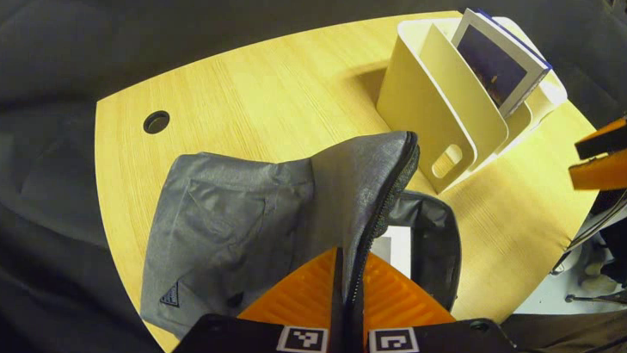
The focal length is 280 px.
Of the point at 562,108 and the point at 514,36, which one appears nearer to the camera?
the point at 514,36

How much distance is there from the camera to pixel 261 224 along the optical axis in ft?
1.171

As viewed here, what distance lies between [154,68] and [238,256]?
0.463m

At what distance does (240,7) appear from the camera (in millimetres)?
423

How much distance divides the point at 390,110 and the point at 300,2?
334mm

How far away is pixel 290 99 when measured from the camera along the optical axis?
1.605 feet

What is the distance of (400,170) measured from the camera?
0.133 metres

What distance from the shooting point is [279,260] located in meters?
0.338

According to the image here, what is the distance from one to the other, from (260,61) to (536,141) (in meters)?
0.655

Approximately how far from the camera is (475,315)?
320 mm

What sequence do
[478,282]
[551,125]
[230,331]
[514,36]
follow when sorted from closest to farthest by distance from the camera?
1. [230,331]
2. [514,36]
3. [478,282]
4. [551,125]

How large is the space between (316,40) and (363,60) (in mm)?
130

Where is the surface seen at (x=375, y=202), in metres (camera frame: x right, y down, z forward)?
(0.029, 0.015, 0.129)

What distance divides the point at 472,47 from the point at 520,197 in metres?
0.324

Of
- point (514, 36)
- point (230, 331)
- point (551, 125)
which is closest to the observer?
point (230, 331)

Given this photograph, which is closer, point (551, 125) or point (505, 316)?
point (505, 316)

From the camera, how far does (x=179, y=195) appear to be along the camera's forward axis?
36.7 cm

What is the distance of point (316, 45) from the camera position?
0.566m

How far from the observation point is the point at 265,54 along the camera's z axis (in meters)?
0.543

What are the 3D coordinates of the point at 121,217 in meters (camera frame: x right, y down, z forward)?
(-0.315, 0.086, 0.368)

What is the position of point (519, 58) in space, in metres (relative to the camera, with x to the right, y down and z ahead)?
(0.279, -0.177, 0.264)

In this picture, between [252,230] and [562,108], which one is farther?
[562,108]

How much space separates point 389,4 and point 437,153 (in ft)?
1.659
